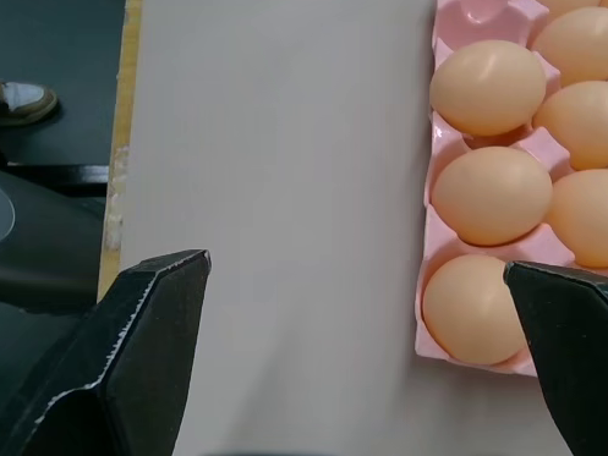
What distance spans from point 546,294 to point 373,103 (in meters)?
0.18

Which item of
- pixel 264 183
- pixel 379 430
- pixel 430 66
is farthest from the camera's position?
pixel 430 66

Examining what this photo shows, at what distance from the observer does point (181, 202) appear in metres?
0.22

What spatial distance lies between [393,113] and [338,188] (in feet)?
0.18

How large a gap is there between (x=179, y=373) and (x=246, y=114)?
177 millimetres

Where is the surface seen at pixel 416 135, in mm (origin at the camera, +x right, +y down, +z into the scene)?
(57, -47, 244)

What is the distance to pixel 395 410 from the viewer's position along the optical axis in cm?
18.0

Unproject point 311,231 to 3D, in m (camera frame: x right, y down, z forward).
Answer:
(0.003, 0.002, 0.213)

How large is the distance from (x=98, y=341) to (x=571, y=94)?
0.21 metres

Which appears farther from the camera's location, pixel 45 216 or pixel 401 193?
pixel 45 216

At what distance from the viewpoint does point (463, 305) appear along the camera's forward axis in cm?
16.3

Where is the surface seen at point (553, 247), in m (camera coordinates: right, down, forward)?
(0.097, 0.008, 0.181)

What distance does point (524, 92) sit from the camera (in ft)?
0.65

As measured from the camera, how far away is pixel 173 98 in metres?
0.24

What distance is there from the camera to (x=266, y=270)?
203mm

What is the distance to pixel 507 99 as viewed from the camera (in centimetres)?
19.6

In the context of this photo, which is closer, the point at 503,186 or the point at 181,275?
the point at 181,275

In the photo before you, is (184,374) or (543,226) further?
(543,226)

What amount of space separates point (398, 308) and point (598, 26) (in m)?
0.16

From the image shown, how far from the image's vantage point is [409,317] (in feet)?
0.65

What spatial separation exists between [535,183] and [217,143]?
141 mm

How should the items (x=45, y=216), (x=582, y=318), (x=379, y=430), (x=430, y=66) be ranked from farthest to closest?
(x=45, y=216) → (x=430, y=66) → (x=379, y=430) → (x=582, y=318)

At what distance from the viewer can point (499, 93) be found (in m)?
0.20
